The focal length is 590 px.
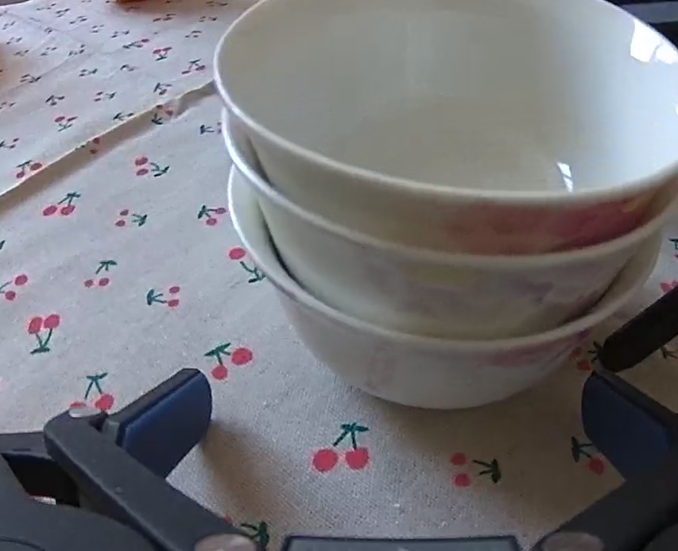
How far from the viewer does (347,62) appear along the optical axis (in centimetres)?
16.4

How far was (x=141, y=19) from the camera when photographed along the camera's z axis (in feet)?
1.23

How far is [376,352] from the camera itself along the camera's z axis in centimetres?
12.2

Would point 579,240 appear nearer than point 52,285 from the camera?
Yes

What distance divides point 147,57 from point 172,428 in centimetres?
26.4

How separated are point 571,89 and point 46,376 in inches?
6.94

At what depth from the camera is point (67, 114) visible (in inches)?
11.02

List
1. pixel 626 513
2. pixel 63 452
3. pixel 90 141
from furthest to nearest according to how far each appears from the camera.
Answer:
pixel 90 141, pixel 63 452, pixel 626 513

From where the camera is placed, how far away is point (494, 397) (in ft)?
0.46

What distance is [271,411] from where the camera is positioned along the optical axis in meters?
0.16

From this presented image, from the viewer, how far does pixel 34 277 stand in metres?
0.20

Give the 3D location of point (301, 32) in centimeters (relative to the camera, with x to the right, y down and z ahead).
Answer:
(-1.1, -6.7, 15.5)

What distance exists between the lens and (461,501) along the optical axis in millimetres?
139

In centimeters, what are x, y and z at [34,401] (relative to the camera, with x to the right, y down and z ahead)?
(-9.2, 3.9, 15.9)

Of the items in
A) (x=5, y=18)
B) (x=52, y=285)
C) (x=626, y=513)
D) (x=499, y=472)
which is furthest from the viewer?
(x=5, y=18)

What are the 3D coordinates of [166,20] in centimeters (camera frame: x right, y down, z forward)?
(-12.3, -17.3, 37.1)

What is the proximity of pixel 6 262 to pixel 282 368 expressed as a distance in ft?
0.39

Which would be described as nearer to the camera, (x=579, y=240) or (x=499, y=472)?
(x=579, y=240)

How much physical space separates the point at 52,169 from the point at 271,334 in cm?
13.9

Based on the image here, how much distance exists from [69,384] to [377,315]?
106 mm

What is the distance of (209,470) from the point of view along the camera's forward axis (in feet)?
0.48

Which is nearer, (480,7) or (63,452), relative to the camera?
(63,452)

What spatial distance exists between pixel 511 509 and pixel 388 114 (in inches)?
4.56
